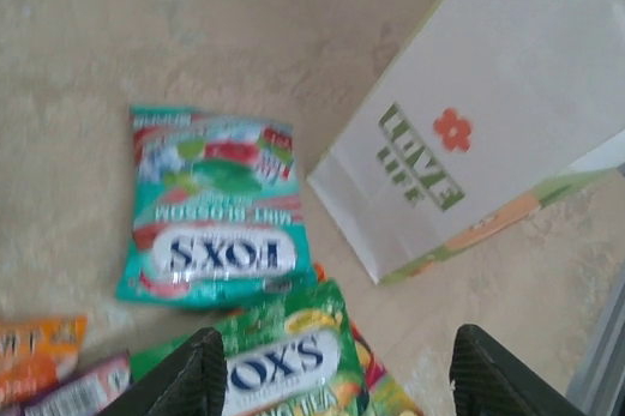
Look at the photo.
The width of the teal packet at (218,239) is 12 cm.
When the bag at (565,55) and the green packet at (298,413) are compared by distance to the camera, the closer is the bag.
